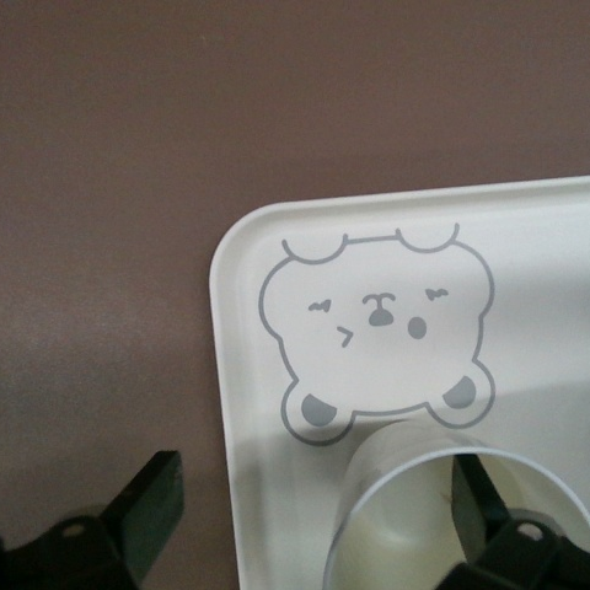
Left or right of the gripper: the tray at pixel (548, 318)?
right
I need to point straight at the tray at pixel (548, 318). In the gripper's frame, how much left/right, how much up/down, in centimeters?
right: 10.0 centimeters; up: 5.0 centimeters
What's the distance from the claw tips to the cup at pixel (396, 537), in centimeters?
6.2 centimeters
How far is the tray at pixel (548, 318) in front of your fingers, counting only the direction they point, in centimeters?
5.1 centimeters
